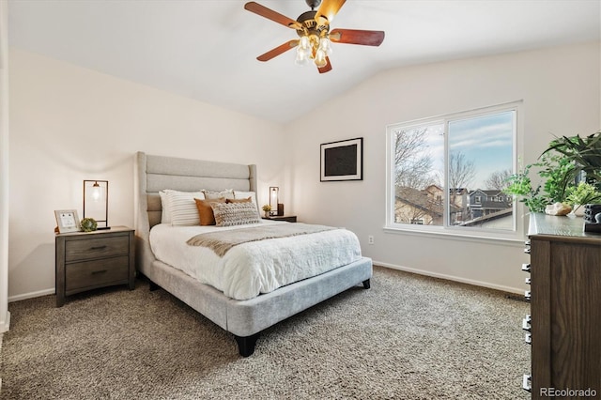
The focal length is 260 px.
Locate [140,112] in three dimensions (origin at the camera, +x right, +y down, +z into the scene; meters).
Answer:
(-2.09, -1.15, 3.41)

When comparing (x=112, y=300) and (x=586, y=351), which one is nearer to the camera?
(x=586, y=351)

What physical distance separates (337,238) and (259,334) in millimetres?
1153

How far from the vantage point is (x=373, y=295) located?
2828 millimetres

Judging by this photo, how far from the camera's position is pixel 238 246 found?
6.39 feet

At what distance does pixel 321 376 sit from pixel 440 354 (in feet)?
2.85

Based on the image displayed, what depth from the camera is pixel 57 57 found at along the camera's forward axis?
2.80 metres

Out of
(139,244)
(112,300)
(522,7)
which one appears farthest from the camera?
(139,244)

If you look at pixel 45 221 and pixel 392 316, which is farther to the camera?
pixel 45 221

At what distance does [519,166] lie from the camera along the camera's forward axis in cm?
289

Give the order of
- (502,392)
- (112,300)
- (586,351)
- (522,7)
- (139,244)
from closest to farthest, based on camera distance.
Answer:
(586,351)
(502,392)
(522,7)
(112,300)
(139,244)

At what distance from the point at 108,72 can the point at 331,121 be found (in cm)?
317

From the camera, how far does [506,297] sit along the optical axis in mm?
2785

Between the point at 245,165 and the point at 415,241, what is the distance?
2.93m

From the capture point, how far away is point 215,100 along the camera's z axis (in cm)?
402

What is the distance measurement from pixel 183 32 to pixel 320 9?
1.54m

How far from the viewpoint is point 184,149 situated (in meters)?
3.83

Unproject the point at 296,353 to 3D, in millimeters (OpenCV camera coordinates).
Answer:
(-29, 1061, 1807)

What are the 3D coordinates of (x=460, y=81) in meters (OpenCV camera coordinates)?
(1.99, -1.48, 3.25)

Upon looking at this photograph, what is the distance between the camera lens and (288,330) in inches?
83.4

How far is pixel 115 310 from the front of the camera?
96.3 inches

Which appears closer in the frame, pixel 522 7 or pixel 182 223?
pixel 522 7

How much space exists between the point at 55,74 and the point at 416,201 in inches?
183
